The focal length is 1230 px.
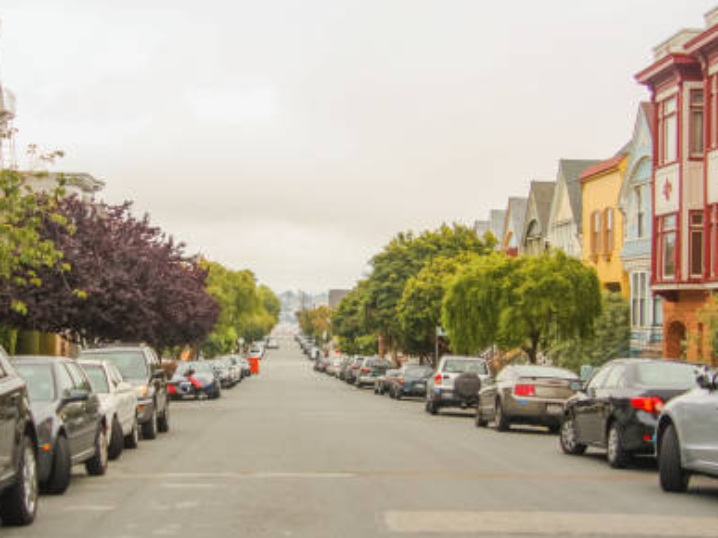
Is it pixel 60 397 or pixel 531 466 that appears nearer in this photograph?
pixel 60 397

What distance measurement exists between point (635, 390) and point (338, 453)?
4.79 m

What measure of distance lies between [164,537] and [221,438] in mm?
12483

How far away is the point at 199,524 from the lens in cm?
1133

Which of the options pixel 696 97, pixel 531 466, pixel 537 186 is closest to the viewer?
pixel 531 466

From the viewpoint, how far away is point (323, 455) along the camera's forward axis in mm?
18966

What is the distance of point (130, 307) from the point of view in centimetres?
3696

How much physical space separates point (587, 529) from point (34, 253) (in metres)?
12.1

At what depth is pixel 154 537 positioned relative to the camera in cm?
1054

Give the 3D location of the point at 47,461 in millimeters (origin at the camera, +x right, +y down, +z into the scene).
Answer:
(-3528, 2175, 13687)

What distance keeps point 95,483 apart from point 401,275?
5339cm

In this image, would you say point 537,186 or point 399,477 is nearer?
point 399,477

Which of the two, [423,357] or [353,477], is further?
[423,357]

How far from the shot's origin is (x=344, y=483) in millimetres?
14877

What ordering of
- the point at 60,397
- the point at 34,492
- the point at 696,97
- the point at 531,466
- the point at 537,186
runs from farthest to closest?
the point at 537,186 → the point at 696,97 → the point at 531,466 → the point at 60,397 → the point at 34,492

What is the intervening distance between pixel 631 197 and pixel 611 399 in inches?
1252

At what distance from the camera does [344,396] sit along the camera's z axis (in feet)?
172

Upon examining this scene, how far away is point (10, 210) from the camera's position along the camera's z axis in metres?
19.9

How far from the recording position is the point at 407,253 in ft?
226

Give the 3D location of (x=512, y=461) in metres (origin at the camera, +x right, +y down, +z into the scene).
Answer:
(2.30, 2.87, 18.46)

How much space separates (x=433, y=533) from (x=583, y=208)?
154ft

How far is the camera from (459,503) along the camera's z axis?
12.9 m

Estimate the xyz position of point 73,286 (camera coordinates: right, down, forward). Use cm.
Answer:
(-848, 52, 3604)
